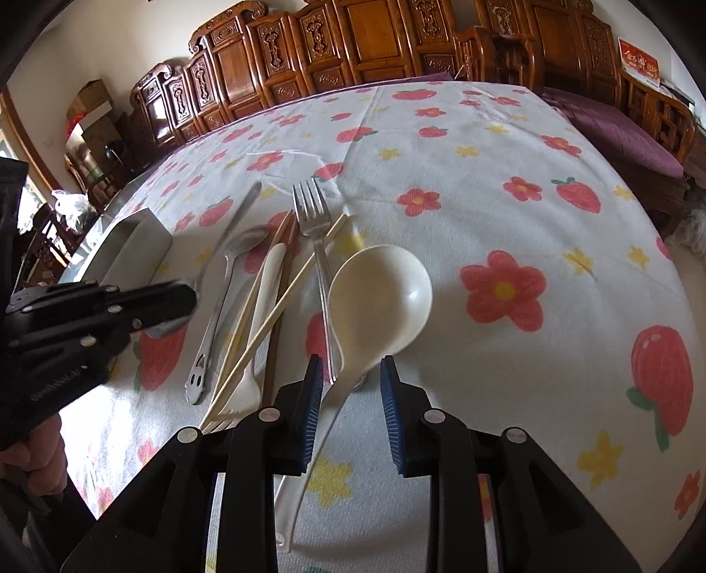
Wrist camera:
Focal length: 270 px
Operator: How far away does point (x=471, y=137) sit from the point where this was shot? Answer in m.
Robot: 0.246 meters
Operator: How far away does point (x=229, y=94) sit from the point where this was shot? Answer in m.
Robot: 1.019 meters
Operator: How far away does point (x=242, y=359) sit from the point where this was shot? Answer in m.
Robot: 0.150 meters
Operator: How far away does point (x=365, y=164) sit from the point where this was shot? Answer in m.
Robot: 0.252 meters
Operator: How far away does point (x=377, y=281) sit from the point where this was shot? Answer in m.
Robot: 0.138 meters
